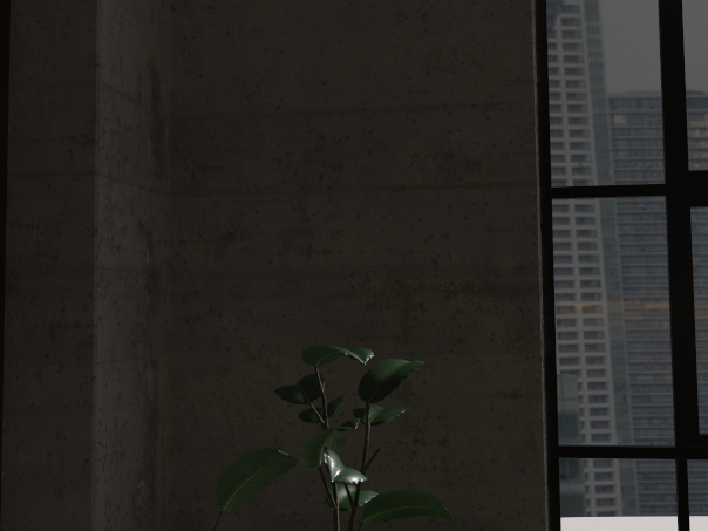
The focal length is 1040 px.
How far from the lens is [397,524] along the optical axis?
2509 mm

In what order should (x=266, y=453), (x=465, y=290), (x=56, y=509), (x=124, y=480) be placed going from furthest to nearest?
(x=465, y=290), (x=124, y=480), (x=56, y=509), (x=266, y=453)

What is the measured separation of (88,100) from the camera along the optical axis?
2219 millimetres

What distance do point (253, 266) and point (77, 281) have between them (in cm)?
51

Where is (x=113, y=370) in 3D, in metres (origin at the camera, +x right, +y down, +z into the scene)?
(-0.53, 0.23, 2.28)

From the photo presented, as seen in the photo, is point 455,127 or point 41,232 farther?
point 455,127

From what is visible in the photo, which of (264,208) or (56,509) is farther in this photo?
(264,208)

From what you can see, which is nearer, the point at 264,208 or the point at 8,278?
the point at 8,278

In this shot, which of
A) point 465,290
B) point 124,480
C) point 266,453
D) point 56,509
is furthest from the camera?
point 465,290

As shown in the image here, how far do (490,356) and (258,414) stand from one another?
1.92 feet

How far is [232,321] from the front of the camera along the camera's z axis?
260 centimetres

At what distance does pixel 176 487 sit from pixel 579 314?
1079 millimetres

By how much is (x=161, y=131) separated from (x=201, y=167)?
0.13m

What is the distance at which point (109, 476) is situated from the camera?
2.26 m

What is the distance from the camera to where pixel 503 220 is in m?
2.50

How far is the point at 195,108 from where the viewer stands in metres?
2.64

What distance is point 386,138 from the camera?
2552 millimetres

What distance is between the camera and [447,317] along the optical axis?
2508mm

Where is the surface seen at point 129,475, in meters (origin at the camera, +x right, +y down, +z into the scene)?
(-0.51, 0.47, 2.37)

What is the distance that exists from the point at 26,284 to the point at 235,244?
0.56 metres

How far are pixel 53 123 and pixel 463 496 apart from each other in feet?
4.17

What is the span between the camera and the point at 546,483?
246 cm

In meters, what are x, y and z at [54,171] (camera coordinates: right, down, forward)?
(-0.64, -0.20, 2.23)
